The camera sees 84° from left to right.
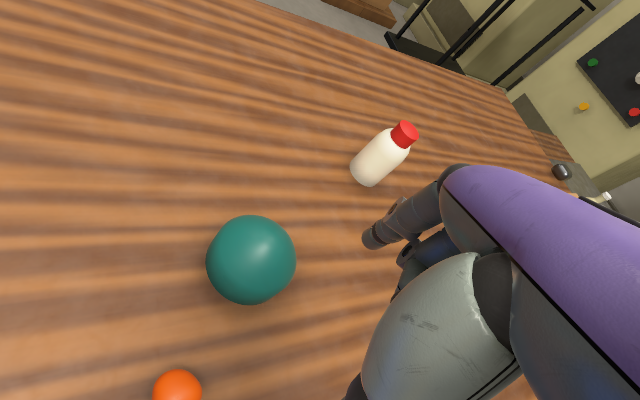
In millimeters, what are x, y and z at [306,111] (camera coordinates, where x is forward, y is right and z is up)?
(795, -30, 198)

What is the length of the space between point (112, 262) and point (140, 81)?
0.324 meters

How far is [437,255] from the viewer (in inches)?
5.92

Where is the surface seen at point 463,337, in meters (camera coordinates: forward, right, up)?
(0.073, 0.030, -0.028)

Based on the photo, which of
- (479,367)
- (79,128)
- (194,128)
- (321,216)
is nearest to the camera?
(479,367)

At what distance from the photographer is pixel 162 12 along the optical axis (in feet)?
2.340

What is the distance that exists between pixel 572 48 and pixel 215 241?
10.832ft

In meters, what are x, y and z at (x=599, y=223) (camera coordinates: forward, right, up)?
(0.068, 0.054, -0.005)

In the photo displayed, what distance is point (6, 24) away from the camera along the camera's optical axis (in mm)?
524

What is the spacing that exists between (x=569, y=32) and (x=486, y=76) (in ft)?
2.689

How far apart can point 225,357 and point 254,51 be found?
64.6 cm

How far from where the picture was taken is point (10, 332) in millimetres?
356

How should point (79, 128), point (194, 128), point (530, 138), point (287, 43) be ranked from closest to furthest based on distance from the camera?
point (79, 128) < point (194, 128) < point (287, 43) < point (530, 138)

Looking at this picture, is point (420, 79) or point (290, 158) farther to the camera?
point (420, 79)

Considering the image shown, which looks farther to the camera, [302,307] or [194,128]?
[194,128]

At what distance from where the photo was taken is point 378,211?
29.50 inches

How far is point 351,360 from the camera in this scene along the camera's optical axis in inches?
21.22

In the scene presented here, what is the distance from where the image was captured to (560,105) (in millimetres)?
2797

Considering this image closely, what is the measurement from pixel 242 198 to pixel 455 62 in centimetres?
300.5

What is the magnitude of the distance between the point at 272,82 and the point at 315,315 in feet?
1.664

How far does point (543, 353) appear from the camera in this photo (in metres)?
0.059

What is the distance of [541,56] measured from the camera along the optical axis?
3702 millimetres

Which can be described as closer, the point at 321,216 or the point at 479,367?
the point at 479,367
